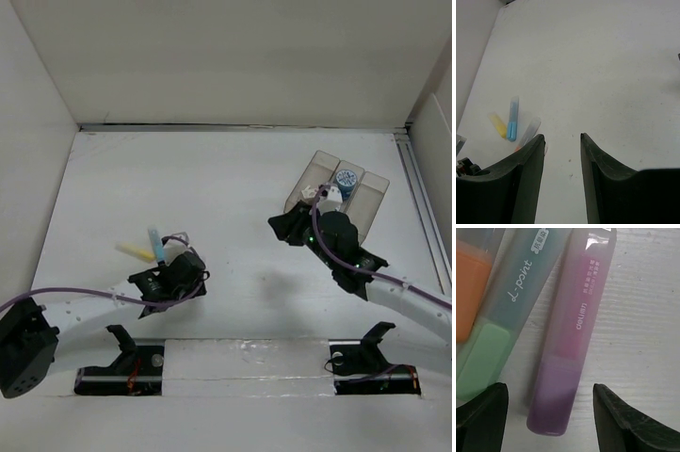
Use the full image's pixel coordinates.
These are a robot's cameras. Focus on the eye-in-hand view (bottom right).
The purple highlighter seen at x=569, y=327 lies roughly 3.5 cm from the fingertips.
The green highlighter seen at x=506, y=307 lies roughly 4.9 cm from the fingertips.
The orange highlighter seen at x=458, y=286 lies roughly 6.9 cm from the fingertips.
